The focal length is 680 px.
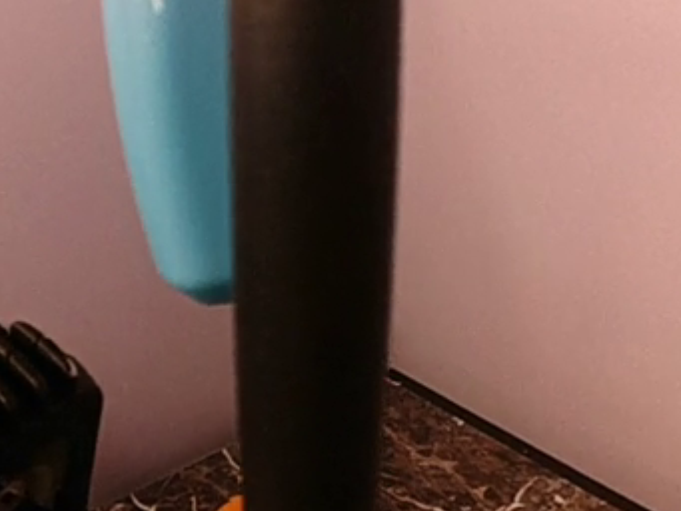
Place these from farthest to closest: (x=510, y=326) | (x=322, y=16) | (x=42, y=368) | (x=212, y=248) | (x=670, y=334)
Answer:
1. (x=510, y=326)
2. (x=670, y=334)
3. (x=42, y=368)
4. (x=212, y=248)
5. (x=322, y=16)

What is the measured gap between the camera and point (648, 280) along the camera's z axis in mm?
549

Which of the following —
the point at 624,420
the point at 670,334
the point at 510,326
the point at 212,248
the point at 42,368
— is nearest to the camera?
the point at 212,248

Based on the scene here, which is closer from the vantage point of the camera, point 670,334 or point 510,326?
point 670,334

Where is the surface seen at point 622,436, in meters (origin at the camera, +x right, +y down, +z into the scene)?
(0.277, 0.173, 0.616)

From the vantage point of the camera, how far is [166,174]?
0.207ft

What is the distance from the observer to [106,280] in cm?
67.7

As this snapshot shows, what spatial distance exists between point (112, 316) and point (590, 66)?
0.523 metres

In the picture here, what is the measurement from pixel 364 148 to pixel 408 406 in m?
0.784

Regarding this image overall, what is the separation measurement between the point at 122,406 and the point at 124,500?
105 millimetres

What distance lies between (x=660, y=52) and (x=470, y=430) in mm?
453

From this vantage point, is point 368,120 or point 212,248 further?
point 212,248

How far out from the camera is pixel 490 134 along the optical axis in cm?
64.7

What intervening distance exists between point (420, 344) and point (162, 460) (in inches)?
13.56

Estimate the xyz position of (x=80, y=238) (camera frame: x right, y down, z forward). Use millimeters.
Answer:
(-258, -18, 649)

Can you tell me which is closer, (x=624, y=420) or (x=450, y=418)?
(x=624, y=420)

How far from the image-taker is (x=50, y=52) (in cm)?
58.5

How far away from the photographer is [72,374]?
0.091 m

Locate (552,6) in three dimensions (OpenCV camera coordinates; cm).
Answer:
(18.1, -21.2, 54.1)

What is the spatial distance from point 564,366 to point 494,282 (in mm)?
114

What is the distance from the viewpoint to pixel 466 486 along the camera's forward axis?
660mm

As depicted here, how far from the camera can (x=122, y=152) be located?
655 mm

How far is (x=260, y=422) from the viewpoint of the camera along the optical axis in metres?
0.048
